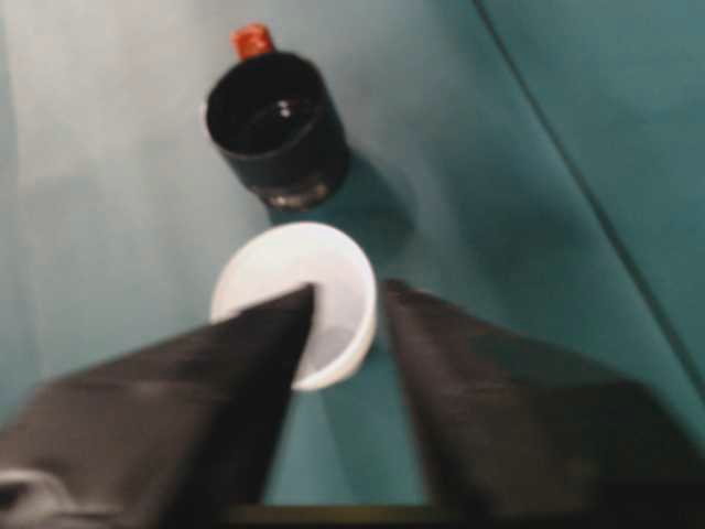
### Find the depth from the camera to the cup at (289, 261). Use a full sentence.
The z-distance from the camera to the cup at (289, 261) is 35.1 cm.

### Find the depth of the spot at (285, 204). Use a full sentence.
The z-distance from the camera to the spot at (285, 204) is 40.8 cm.

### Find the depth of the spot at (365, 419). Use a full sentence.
The z-distance from the camera to the spot at (365, 419) is 35.3 cm.

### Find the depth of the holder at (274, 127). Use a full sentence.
The z-distance from the camera to the holder at (274, 127) is 42.7 cm.

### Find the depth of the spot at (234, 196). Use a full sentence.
The z-distance from the camera to the spot at (234, 196) is 42.8 cm.

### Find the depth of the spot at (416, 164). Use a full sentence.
The z-distance from the camera to the spot at (416, 164) is 40.7 cm.

